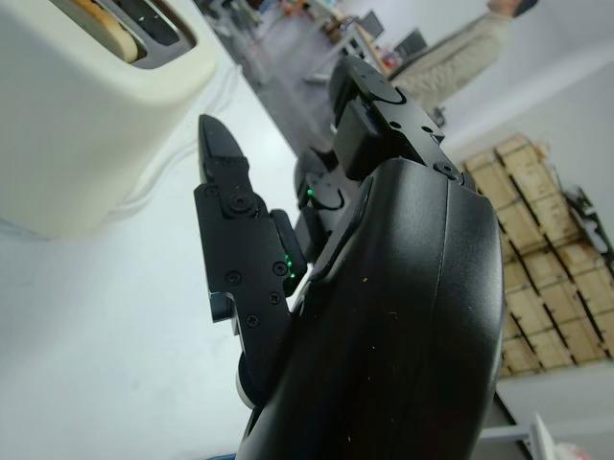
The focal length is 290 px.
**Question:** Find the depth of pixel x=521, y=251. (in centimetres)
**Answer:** I'd estimate 213.6 cm.

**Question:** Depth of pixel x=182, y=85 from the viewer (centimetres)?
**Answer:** That's 15.1 cm.

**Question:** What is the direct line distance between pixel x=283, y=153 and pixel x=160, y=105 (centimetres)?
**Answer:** Somewhere around 37.3 cm.

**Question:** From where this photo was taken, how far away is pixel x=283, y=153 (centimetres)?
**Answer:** It's roughly 50.6 cm from the lens.

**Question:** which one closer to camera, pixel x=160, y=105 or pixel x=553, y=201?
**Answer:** Pixel x=160, y=105 sits closer.

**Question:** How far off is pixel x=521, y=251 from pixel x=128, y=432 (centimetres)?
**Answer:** approx 262.9 cm

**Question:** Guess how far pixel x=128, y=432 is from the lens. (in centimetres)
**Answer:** Somewhere near 19.0 cm.

